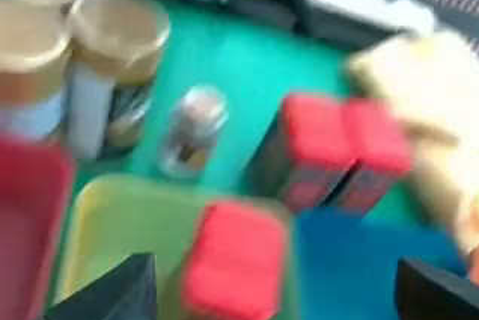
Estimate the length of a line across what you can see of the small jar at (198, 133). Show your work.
True size ≈ 3.5 cm
Edge pixels: (171, 124), (216, 140)
Apparent size = √((216 - 171)² + (140 - 124)²) = 48 px
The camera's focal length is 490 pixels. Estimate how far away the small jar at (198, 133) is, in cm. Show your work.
Depth = focal length · true size / apparent size = 490 · 3.5 / 48 = 35.7 cm
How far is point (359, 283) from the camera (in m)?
0.360
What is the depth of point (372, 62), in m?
0.531
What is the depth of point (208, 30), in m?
0.523
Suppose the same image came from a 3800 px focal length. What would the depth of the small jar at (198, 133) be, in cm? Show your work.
Depth = focal length · true size / apparent size = 3800 · 3.5 / 48 = 277.1 cm
